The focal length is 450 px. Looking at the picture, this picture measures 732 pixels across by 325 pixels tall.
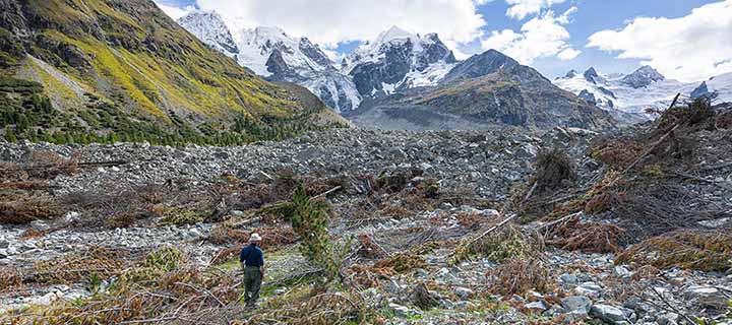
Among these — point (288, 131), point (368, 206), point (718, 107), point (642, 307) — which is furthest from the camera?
point (288, 131)

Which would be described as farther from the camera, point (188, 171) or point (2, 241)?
point (188, 171)

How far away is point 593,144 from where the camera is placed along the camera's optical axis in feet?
79.0

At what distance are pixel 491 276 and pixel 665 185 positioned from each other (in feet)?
26.3

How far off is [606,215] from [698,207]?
2274 millimetres

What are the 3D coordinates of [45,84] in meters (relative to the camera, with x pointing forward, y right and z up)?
(69.69, -49.50, 12.00)

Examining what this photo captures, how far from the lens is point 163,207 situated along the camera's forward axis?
60.4 ft

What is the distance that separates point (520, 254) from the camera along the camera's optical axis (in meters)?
10.1

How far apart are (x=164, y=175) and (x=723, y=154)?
85.9 ft

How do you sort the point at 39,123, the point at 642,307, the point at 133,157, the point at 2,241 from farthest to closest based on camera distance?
1. the point at 39,123
2. the point at 133,157
3. the point at 2,241
4. the point at 642,307

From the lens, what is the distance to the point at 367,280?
9555 millimetres

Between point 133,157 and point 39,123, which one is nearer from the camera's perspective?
point 133,157

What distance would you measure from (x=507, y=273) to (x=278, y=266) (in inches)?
232

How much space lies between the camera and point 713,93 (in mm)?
22391

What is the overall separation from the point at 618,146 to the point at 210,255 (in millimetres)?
17006

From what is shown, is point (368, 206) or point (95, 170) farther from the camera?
point (95, 170)

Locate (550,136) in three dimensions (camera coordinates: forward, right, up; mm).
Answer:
(35375, 14454, 2031)

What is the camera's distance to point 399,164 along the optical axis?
27.6 metres

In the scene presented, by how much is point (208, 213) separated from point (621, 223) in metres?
14.1

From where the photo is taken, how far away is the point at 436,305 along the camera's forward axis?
8.07 meters

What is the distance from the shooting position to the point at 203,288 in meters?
9.09

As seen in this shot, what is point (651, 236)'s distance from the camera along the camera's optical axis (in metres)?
11.2

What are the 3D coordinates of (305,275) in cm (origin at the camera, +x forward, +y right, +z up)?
(999, -134, -251)
